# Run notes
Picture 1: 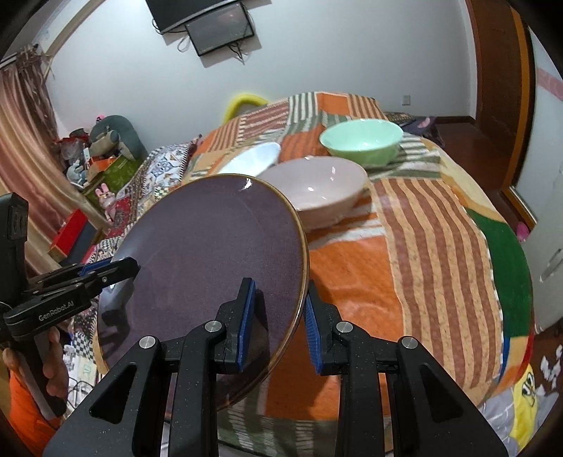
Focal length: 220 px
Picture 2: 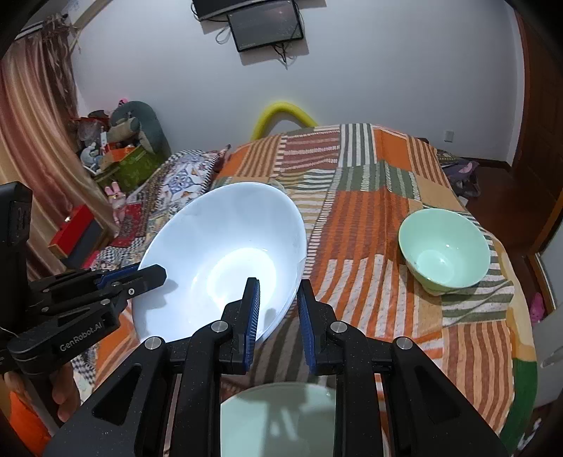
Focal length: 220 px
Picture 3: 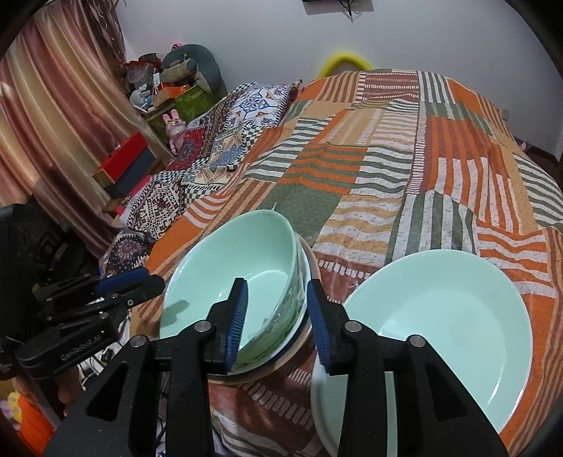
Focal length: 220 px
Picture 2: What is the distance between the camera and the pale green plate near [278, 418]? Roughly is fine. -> 7 inches
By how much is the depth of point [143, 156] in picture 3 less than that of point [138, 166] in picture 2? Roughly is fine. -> 17 inches
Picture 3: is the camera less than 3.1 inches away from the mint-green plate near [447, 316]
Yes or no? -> No
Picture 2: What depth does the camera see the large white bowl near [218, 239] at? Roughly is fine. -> 7 inches
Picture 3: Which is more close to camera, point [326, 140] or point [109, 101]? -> Point [326, 140]
